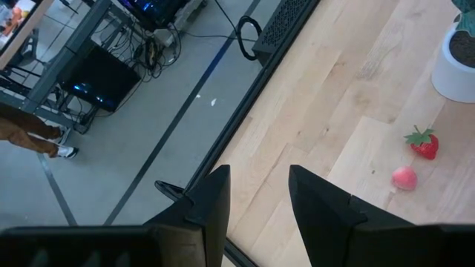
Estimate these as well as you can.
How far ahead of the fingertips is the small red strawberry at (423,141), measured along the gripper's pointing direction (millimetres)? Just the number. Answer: 215
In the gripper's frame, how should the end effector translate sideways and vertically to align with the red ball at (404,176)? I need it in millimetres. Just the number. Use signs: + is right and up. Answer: +218, -110
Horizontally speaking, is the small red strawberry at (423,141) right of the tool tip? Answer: Yes.
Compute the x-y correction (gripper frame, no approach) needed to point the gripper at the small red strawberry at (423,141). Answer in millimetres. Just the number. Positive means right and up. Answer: +246, -65
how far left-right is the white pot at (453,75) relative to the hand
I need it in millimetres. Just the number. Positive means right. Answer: +280
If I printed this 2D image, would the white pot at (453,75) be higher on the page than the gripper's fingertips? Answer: Yes.
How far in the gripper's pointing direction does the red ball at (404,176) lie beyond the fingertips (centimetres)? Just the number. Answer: 19.5
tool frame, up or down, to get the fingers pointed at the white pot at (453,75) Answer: up
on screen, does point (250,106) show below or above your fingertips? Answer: Above.
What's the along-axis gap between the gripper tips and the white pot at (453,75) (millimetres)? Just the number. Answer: 237
